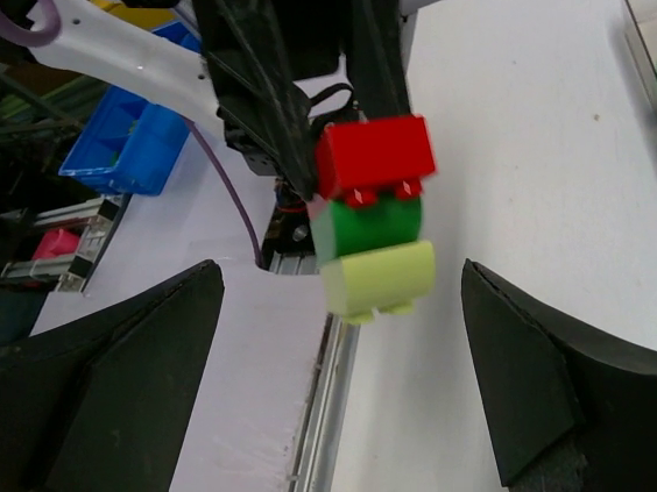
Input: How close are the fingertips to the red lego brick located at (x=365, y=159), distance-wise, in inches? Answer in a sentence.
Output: The separation between the fingertips and the red lego brick located at (x=365, y=159) measures 1.5 in.
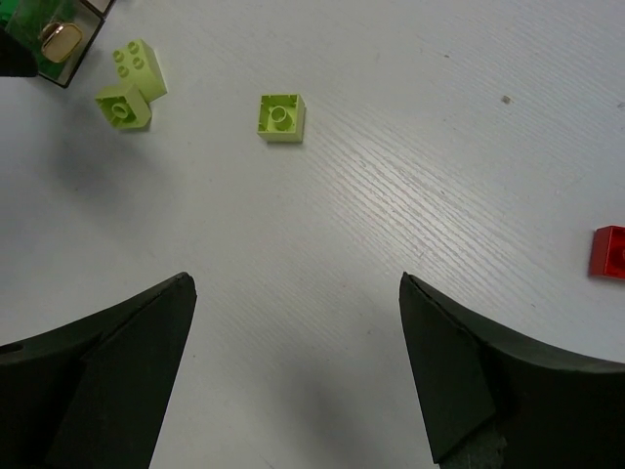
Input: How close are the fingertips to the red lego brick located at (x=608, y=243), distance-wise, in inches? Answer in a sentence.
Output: The separation between the fingertips and the red lego brick located at (x=608, y=243) measures 8.5 in.
